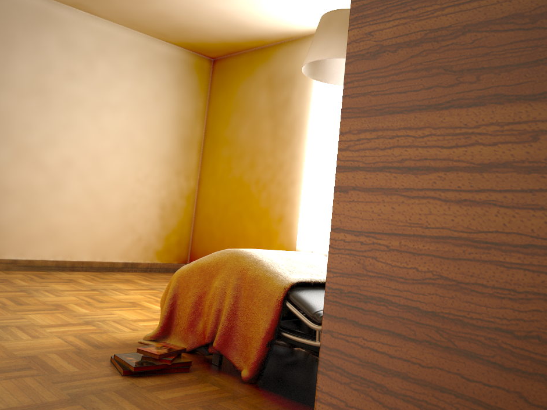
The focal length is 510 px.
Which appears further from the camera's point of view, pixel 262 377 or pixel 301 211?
pixel 301 211

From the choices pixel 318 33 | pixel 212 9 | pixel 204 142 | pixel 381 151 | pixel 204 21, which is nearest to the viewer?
pixel 381 151

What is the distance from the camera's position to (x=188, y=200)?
5.77 meters

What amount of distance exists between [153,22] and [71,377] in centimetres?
384

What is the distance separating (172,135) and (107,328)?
3.16 m

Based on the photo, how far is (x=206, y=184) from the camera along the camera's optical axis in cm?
572

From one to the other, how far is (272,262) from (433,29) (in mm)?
2078

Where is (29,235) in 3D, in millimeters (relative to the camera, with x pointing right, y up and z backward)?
(-2177, -270, -4593)

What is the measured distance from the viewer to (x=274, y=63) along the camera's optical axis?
5.12 metres

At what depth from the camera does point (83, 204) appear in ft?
16.1

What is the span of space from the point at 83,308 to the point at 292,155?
2.37 m

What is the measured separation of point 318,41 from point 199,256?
3695 millimetres

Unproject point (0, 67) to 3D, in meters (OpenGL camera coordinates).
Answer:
(-2.35, 1.18, -4.32)

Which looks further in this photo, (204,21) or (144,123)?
(144,123)

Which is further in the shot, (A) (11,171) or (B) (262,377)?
(A) (11,171)

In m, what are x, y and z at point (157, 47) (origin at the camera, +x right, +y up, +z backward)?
(-1.24, 1.69, -5.38)

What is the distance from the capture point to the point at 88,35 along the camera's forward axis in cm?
484

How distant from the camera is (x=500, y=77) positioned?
0.64ft

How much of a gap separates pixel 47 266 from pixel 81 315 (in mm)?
1934

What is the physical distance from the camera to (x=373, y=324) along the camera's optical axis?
0.75 feet

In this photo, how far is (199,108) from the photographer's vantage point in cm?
580

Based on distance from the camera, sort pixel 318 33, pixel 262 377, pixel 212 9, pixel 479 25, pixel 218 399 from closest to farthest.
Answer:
pixel 479 25 → pixel 218 399 → pixel 262 377 → pixel 318 33 → pixel 212 9

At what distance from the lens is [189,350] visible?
8.03 feet
